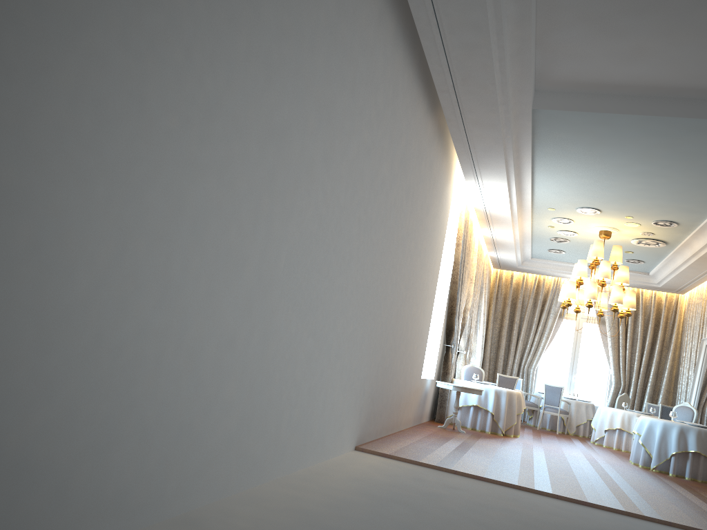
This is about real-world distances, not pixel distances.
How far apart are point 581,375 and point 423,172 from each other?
17539 mm

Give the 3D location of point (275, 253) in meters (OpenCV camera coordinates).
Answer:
(-0.51, -0.07, 4.00)

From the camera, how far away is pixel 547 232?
44.2 ft

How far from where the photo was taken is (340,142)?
4860 millimetres

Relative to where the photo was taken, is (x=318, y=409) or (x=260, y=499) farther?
(x=318, y=409)

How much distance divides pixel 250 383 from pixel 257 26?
2144 millimetres

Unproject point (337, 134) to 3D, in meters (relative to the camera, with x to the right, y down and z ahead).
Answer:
(-0.13, -1.01, 4.77)

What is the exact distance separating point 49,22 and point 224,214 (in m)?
1.41

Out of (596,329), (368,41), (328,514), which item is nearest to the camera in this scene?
(328,514)

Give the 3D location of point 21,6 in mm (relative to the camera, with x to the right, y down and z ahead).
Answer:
(-1053, -819, 1939)

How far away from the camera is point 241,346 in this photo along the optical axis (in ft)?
12.2

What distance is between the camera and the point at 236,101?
3.26 m

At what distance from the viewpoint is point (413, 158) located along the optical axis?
7278 millimetres

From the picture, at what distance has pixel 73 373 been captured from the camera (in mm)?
2386

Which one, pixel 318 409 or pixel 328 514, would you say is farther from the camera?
pixel 318 409

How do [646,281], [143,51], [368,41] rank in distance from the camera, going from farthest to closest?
[646,281], [368,41], [143,51]

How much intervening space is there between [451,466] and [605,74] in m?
4.67

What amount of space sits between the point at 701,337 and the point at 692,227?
4.29 metres

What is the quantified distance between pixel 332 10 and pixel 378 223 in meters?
2.40

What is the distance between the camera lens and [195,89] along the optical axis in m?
2.90

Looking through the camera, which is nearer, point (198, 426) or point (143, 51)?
point (143, 51)

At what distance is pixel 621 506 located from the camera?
6.01m

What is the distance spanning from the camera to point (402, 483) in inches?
208
